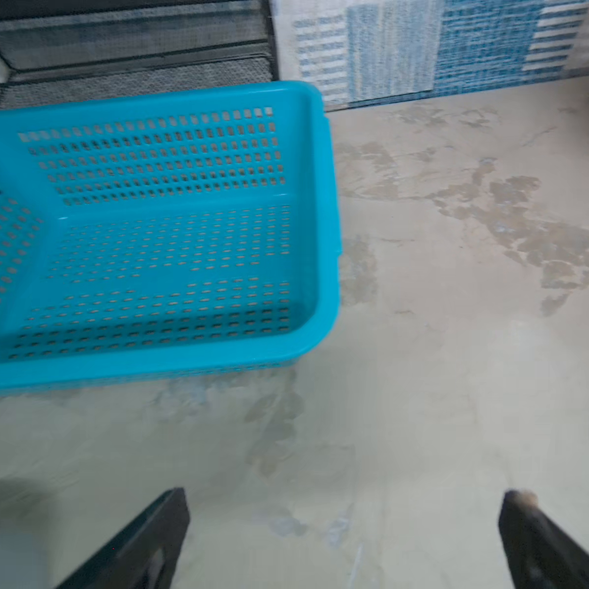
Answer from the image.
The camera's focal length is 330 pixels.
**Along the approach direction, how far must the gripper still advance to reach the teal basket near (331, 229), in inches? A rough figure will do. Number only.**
6

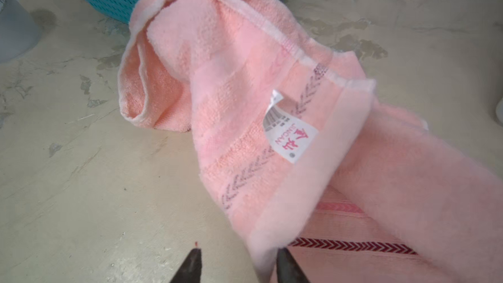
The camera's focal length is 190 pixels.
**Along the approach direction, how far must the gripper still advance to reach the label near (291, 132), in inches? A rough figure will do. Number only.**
2

